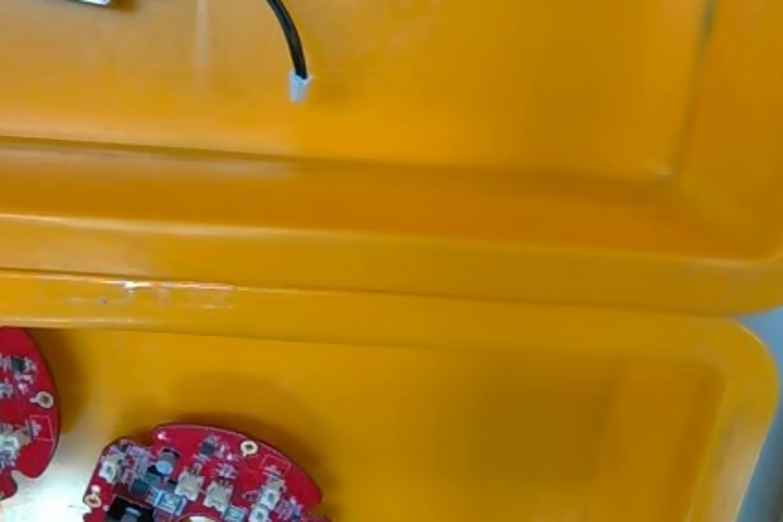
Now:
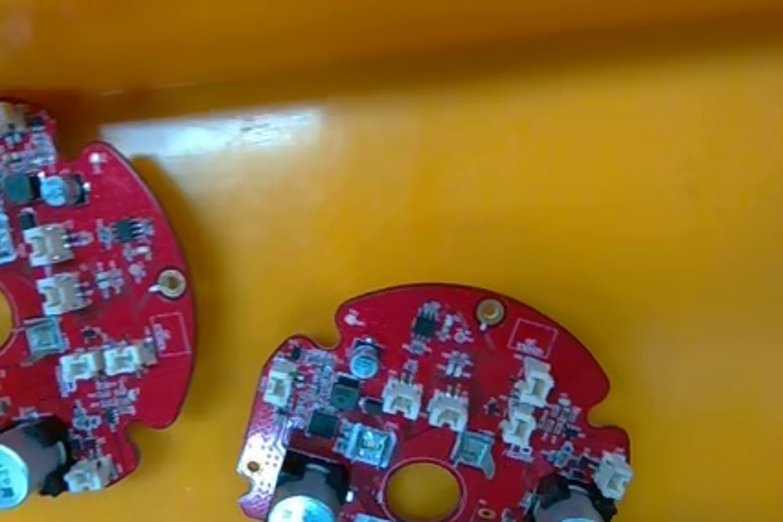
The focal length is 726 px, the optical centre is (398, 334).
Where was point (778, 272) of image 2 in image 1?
[450, 439]
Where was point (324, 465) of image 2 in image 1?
[138, 509]
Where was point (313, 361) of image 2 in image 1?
[135, 453]
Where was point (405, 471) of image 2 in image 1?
[191, 518]
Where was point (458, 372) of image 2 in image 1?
[227, 474]
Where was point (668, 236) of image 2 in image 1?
[382, 407]
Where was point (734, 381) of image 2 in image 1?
[413, 495]
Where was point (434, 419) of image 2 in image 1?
[206, 503]
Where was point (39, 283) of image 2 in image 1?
out of view
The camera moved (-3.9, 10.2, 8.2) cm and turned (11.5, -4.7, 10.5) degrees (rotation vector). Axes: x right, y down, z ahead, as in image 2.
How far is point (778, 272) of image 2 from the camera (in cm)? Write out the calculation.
In image 1: (450, 439)
Lens distortion: small
With the camera's turn undone = (450, 439) rotated by (-11.5, 4.7, -10.5) degrees = (548, 578)
Parallax in y = 578 - 272 = 306 px
Pixels from centre = 578 - 334 = 244 px
Depth = (focal length * move down - pixels from centre * move ahead) / parallax = (726 * 10.2 - 244 * 8.2) / 306 = (7405.2 - 2000.8) / 306 = 5404.4 / 306 = 17.7 cm
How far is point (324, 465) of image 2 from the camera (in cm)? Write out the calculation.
In image 1: (138, 509)
Lens distortion: small
With the camera's turn undone = (138, 509) rotated by (-11.5, 4.7, -10.5) degrees = (237, 709)
Parallax in y = 709 - 465 = 244 px
Pixels from centre = 709 - 334 = 375 px
Depth = (focal length * move down - pixels from centre * move ahead) / parallax = (726 * 10.2 - 375 * 8.2) / 244 = (7405.2 - 3075) / 244 = 4330.2 / 244 = 17.7 cm
